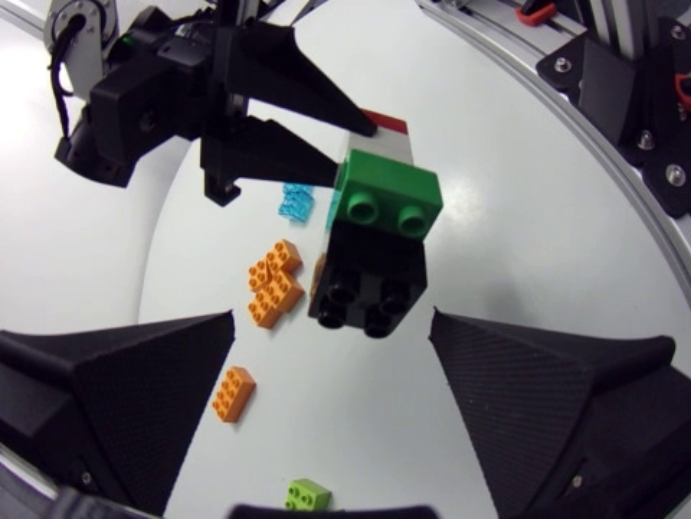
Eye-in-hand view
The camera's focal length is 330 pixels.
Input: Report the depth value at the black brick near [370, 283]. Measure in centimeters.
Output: About 9.8 cm.
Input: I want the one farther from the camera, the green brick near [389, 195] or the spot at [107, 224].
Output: The spot at [107, 224].
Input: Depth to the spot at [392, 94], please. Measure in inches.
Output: About 14.0 in.
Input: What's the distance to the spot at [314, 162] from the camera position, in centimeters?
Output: About 17.7 cm.
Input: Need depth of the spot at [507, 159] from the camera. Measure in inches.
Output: About 9.2 in.
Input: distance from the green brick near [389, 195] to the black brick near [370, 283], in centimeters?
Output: About 2.7 cm.
